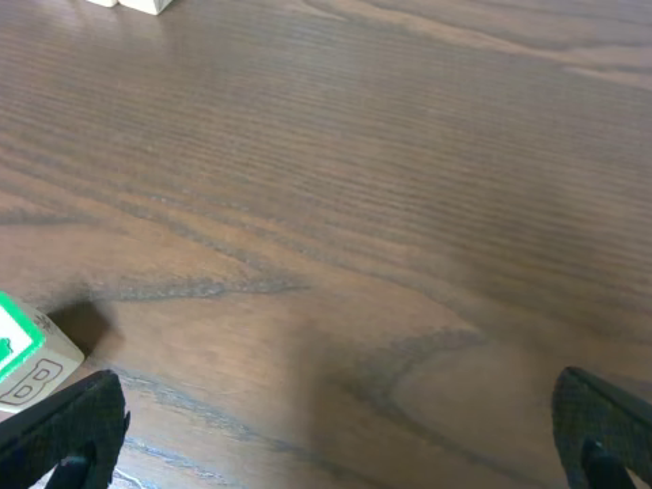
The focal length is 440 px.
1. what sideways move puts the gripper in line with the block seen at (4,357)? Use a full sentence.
Measured sideways from the fingers, the position of the block seen at (4,357) is 0.111 m to the left.
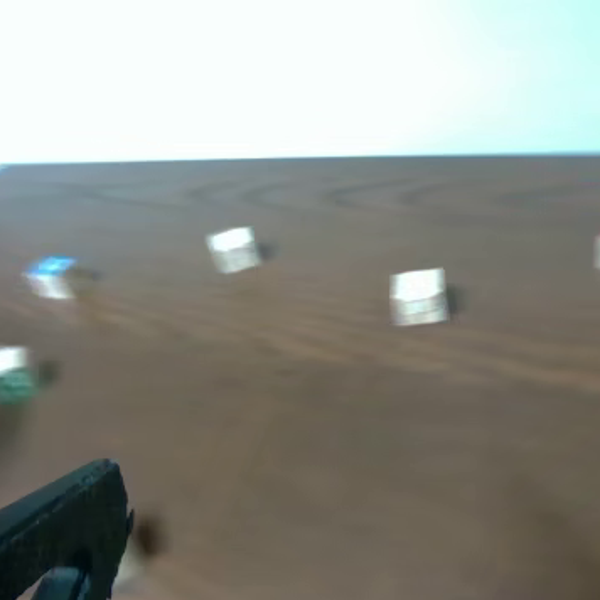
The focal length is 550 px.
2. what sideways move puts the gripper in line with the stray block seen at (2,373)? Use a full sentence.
Measured sideways from the fingers, the position of the stray block seen at (2,373) is 0.290 m to the left.
